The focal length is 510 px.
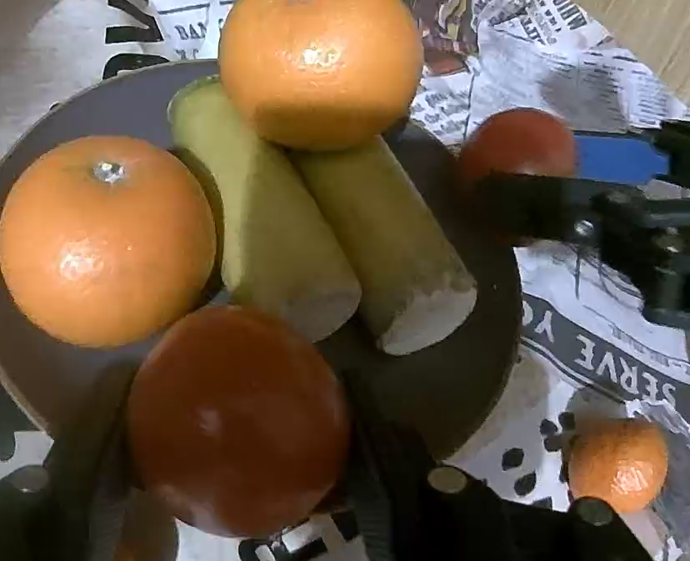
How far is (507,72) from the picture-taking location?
0.341 metres

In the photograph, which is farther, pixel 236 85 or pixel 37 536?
pixel 236 85

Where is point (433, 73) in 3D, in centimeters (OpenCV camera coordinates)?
(6.0, -12.8, 30.2)

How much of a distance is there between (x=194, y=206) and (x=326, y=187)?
2.01 inches

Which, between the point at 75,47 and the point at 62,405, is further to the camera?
the point at 75,47

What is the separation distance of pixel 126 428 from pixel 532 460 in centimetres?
13.8

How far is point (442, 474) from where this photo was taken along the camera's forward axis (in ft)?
0.269

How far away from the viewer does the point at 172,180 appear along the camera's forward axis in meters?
0.130

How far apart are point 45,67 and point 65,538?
19.3 centimetres

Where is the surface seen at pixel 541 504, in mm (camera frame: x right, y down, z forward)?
(71, 77, 157)

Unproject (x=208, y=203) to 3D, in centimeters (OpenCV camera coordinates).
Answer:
(-4.2, -2.4, 15.4)

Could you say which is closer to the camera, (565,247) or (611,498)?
(611,498)

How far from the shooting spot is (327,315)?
0.493ft

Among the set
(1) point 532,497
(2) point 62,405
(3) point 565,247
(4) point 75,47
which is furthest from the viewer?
(3) point 565,247

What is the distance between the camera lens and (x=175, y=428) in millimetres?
81

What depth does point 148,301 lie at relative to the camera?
0.402ft

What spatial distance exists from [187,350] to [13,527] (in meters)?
0.044

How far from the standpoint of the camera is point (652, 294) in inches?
3.98

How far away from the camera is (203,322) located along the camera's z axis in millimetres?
96

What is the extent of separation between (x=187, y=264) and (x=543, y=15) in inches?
15.21

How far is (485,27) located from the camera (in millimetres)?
381

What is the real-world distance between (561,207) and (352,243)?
0.065 metres

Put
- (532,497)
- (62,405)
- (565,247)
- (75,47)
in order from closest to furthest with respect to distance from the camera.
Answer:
(62,405)
(532,497)
(75,47)
(565,247)
